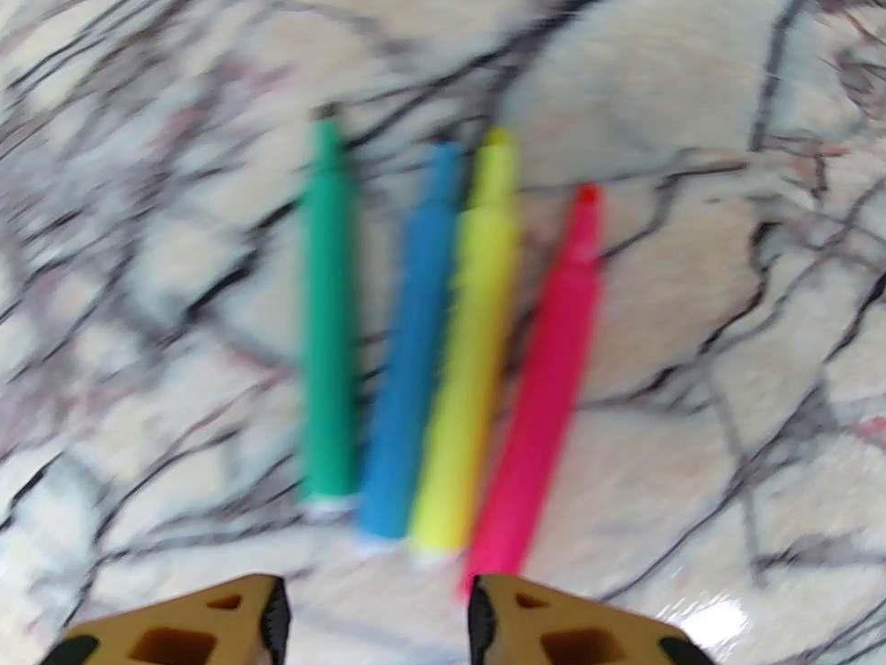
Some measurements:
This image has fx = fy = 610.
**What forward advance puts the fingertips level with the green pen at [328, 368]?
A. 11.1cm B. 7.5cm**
B

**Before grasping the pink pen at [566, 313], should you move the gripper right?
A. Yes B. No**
A

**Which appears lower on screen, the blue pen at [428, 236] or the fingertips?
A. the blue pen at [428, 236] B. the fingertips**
B

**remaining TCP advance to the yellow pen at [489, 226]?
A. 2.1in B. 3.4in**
B

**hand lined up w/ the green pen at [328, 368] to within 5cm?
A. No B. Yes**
B

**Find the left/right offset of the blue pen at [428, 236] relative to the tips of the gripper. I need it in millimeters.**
Right by 10mm

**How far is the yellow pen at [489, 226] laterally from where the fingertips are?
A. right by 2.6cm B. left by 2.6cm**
A

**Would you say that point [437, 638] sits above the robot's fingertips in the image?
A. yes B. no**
B

